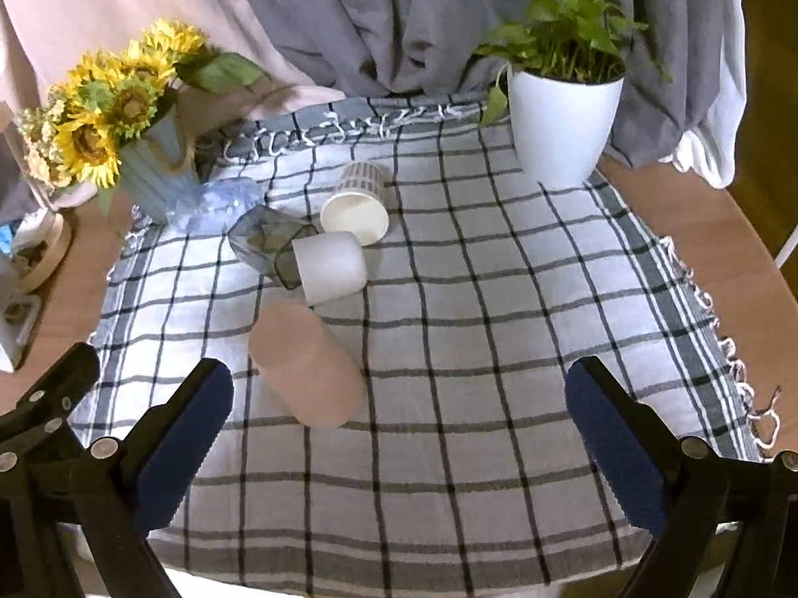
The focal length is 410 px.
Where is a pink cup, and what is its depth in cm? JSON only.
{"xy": [294, 350], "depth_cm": 26.9}
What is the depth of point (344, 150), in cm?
59.6
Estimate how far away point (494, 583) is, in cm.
22.2
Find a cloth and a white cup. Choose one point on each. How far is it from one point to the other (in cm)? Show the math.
Cloth: at (460, 484), depth ≈ 28.3 cm
White cup: at (353, 209), depth ≈ 43.6 cm
Offset in the image plane ≈ 24.8 cm
Depth offset = 43.6 - 28.3 = 15.3 cm
Straight-line distance = √(offset in the image plane² + depth offset²) = √(24.8² + 15.3²) = 29.1 cm
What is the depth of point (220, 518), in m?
0.275
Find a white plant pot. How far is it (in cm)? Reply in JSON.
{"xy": [559, 122], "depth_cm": 41.3}
